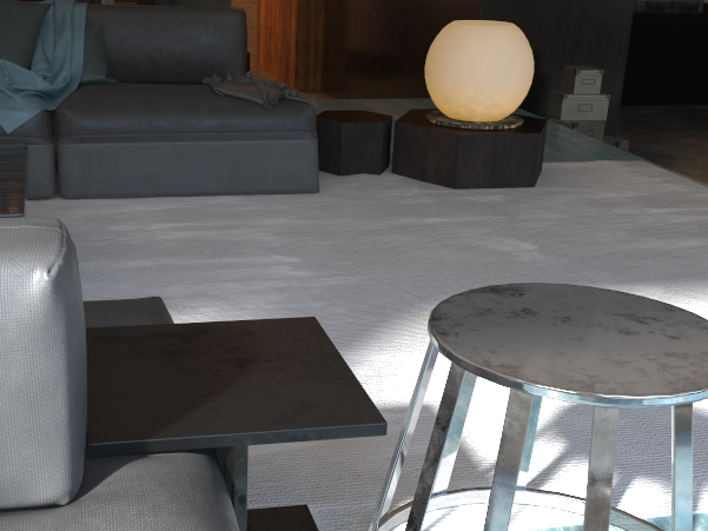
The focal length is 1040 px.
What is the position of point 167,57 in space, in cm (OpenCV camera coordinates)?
(-80, -89, 446)

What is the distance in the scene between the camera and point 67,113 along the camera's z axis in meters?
3.90

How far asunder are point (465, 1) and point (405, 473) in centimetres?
489

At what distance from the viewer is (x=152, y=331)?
1722mm

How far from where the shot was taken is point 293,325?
5.85ft

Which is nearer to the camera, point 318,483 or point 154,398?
point 154,398

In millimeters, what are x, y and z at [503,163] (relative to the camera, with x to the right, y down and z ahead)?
(619, -425, 4445)

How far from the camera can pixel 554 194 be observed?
173 inches

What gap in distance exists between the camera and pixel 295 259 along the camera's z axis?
340 centimetres

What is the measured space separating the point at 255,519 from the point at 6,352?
2.80ft

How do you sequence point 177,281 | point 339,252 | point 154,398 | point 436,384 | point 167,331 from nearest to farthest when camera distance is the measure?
point 154,398 → point 167,331 → point 436,384 → point 177,281 → point 339,252

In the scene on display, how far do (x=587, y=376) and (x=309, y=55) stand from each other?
871 centimetres

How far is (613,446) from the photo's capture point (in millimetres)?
1395

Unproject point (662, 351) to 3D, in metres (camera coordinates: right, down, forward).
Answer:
(0.44, 0.12, 1.52)

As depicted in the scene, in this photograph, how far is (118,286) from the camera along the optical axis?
3059 millimetres

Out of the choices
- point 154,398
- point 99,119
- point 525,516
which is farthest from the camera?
point 99,119

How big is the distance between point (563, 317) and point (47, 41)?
318cm

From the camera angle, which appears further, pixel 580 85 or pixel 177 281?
pixel 580 85

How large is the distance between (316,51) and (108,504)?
29.4ft

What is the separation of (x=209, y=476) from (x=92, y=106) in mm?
2863

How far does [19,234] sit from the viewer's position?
1.20 metres

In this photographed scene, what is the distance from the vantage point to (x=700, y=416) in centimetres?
244

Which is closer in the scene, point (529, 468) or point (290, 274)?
point (529, 468)
